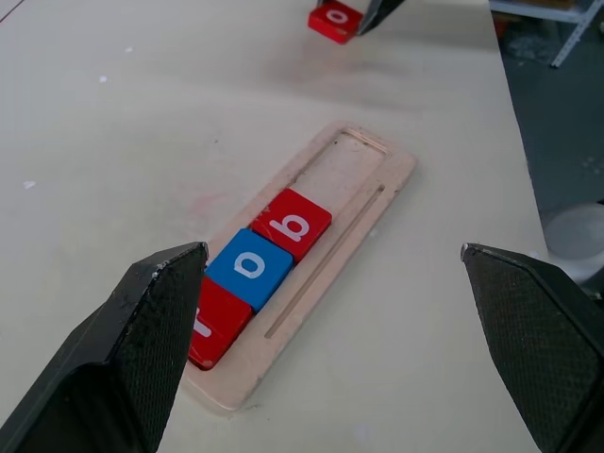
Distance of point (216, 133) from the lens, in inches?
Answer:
Point (216, 133) sits about 9 in away.
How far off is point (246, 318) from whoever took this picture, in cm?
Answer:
About 16 cm from the camera.
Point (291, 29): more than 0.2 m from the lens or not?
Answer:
yep
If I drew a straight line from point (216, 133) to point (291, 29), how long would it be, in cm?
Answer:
They're about 12 cm apart.
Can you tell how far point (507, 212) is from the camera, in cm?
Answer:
21 cm.
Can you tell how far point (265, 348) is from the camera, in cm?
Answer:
It's 16 cm away.
